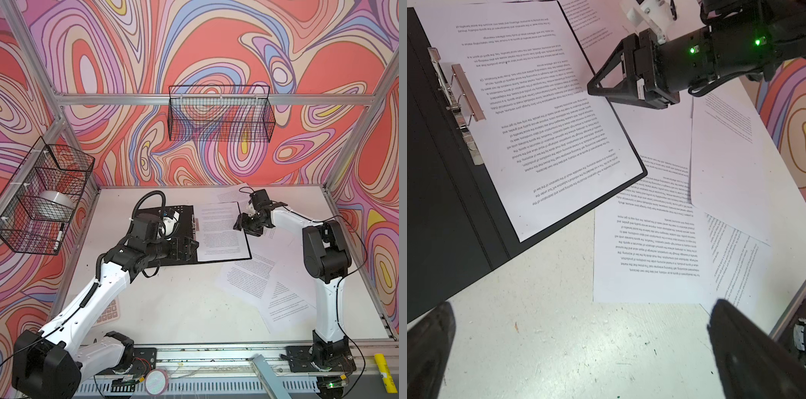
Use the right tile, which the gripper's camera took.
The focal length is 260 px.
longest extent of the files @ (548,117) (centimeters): 30.0
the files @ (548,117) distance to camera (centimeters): 35.0
